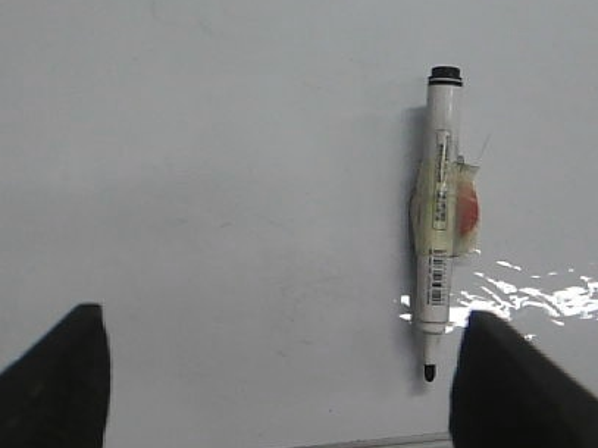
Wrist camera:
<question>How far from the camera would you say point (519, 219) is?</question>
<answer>34.1cm</answer>
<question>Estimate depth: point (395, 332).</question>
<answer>34.0cm</answer>
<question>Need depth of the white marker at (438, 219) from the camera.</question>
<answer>31.6cm</answer>
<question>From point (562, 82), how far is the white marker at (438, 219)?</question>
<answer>9.5cm</answer>
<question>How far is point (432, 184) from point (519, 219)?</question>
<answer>5.1cm</answer>
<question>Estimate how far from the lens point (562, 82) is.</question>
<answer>34.3cm</answer>
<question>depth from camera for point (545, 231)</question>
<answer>34.0cm</answer>
